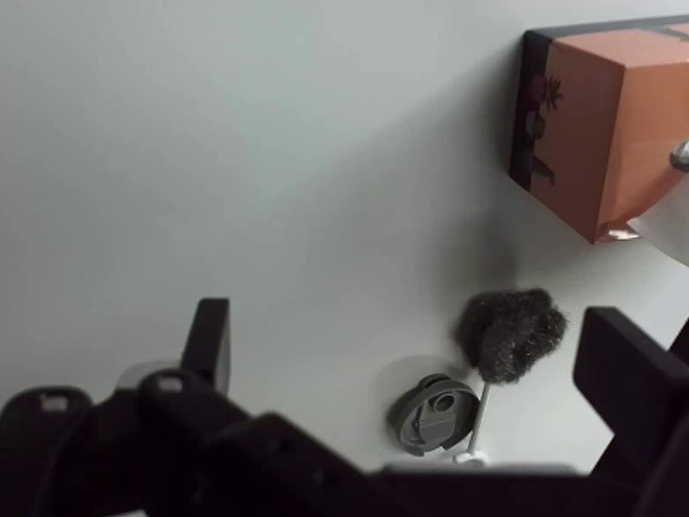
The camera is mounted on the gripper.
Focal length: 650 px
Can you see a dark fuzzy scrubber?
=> yes
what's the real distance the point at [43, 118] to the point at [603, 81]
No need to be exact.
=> A straight line from the point at [43, 118] to the point at [603, 81] would be 37 cm long.
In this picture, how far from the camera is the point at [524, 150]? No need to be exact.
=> The point at [524, 150] has a depth from the camera of 51 cm.
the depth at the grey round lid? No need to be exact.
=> The grey round lid has a depth from the camera of 64 cm.
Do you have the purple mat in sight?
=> no
